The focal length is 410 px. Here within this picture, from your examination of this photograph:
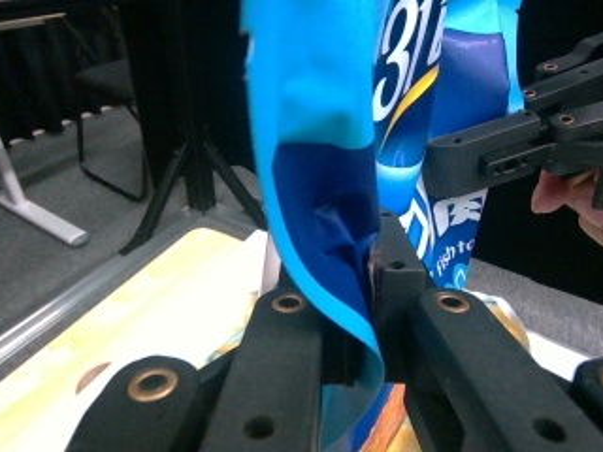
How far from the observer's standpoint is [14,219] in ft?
5.080

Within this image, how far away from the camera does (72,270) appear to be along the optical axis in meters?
1.356

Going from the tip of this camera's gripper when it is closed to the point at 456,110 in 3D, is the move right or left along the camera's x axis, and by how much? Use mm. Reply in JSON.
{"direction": "right", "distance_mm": 46}

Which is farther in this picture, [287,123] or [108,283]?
[108,283]

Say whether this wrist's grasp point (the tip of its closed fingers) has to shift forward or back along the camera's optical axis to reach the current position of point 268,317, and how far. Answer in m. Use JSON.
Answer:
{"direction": "back", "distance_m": 0.040}

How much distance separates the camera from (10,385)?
392mm

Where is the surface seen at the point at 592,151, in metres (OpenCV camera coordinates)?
(0.108, -0.028, 0.149)

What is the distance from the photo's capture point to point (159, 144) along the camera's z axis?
1.469 metres

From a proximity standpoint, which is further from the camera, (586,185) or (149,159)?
(149,159)

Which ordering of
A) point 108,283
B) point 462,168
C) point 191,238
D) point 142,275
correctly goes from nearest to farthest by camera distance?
point 462,168, point 142,275, point 191,238, point 108,283

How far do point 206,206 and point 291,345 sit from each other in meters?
1.629

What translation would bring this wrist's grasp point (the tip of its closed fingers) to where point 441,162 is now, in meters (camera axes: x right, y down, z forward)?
(0.038, -0.030, 0.030)

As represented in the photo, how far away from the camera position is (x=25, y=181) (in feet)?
5.737

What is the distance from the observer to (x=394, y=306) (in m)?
0.078

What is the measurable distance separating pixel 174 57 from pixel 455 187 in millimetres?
1315

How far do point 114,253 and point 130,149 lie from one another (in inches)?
30.14

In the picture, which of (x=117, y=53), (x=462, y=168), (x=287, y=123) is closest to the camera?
(x=287, y=123)

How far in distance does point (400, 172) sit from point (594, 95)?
11.5 cm

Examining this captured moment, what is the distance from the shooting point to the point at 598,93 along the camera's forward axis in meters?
0.167

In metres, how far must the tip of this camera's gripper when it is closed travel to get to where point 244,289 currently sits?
0.379

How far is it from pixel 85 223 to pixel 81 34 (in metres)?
1.082

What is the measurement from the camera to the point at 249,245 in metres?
0.539

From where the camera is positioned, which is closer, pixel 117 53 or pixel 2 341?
pixel 2 341

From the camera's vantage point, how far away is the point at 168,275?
516 millimetres

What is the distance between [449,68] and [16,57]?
7.498ft

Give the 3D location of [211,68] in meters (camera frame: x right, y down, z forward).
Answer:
(-0.295, -0.520, 1.356)

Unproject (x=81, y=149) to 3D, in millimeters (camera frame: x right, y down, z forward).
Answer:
(-973, -338, 1825)
